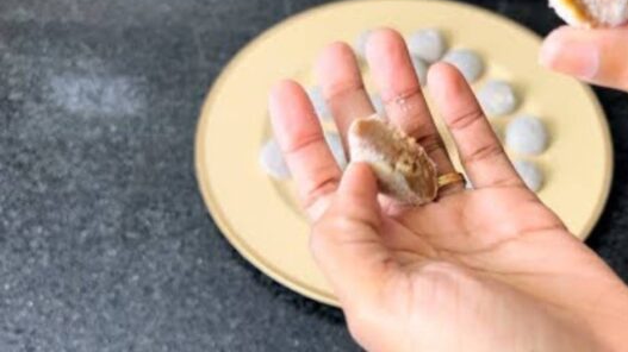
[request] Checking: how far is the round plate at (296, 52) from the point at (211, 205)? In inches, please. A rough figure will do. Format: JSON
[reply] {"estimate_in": 6}
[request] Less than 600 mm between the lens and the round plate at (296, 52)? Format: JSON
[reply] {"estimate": false}
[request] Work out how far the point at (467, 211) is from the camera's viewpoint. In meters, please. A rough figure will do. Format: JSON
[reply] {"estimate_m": 0.85}
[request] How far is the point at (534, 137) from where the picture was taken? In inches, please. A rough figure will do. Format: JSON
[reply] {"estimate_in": 39}
